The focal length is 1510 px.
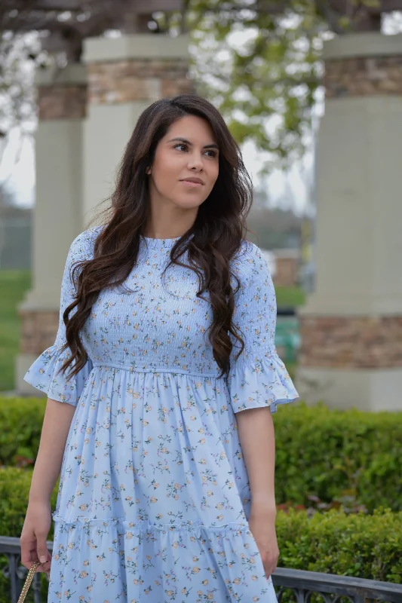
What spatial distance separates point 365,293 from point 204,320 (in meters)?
10.4

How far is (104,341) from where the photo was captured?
152 inches

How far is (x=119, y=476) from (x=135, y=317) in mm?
399

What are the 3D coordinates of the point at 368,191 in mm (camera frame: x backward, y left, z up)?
(-14028, -1551, 1017)

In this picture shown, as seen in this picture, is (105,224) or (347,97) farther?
(347,97)

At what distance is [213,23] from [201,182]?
14.1 meters

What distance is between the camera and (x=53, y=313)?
16.4 m

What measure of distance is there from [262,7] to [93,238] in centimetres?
1237

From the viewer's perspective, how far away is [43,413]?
8932mm

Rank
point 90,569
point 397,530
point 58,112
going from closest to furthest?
1. point 90,569
2. point 397,530
3. point 58,112

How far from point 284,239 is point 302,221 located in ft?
21.9

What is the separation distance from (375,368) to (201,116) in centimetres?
1011

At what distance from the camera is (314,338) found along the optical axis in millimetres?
14191

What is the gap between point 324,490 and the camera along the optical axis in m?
8.35

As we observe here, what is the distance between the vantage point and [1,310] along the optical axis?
119 feet

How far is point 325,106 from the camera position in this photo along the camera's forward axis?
47.1 ft

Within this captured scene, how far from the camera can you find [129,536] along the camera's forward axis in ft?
12.2

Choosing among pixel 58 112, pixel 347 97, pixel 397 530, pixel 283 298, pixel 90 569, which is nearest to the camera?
pixel 90 569

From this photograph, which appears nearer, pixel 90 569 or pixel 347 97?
pixel 90 569

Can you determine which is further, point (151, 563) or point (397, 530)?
point (397, 530)

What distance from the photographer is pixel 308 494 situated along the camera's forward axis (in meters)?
8.23

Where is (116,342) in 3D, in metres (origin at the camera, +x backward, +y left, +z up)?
(-3.84, 0.21, -0.10)

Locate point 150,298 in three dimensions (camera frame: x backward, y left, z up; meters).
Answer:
(-3.82, 0.13, 0.01)
